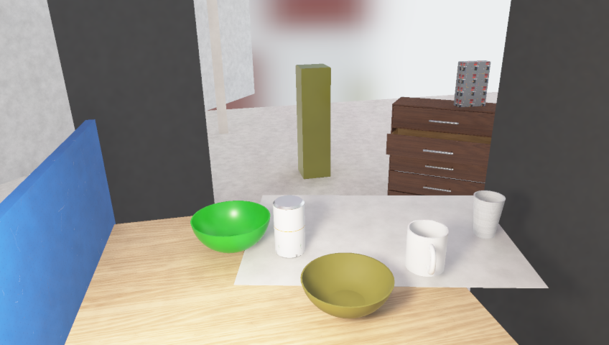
From the camera, how far is point x=310, y=227? Use a full sentence.
The range from the camera to point x=310, y=227 is 1.064 metres.
Tell me how far into the scene point x=282, y=255 sits, measured from the camera. Use a full sentence.
The camera is separated from point x=282, y=255 by 0.934 metres.
What is the depth value of point x=360, y=249? Use a full sentence.
From the lens, point x=360, y=249 is about 0.968 metres away.
If I drew a straight line from point x=415, y=266 to the mug located at x=426, y=247, how long would it be? Use a full sentence.
The vector from point x=415, y=266 to the mug located at x=426, y=247 has a length of 0.051 metres.
In this picture, how far from the camera is the mug located at x=426, y=247? Use a full sentence.
The photo places the mug located at x=426, y=247 at a depth of 0.844 metres.
How far are the can located at x=289, y=226 and the cup located at x=487, y=213 from each other? Use a full sentence.
Between the can located at x=289, y=226 and the cup located at x=487, y=213, the distance is 0.439 metres.
Is the separation between the bowl located at x=347, y=284 and the camera under 1 metre? (yes/no)
Yes
How far do you reckon the bowl located at x=347, y=284 is from point x=143, y=36? Use a full sentence.
The segment joining the bowl located at x=347, y=284 and point x=143, y=36 has a length of 1.670 metres.
